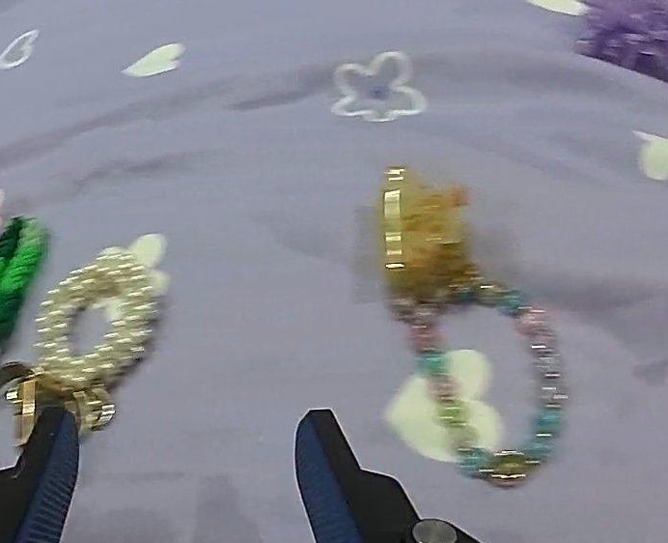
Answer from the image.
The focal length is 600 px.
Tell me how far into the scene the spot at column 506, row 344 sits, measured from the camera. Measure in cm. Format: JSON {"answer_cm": 19.4}
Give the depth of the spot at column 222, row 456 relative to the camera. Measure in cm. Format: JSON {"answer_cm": 19.0}
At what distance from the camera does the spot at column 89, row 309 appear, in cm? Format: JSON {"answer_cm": 24.0}
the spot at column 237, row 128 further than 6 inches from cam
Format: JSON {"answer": true}
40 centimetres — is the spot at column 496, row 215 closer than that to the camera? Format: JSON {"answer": true}
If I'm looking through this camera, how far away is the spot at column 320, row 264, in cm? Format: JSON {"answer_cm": 22.9}
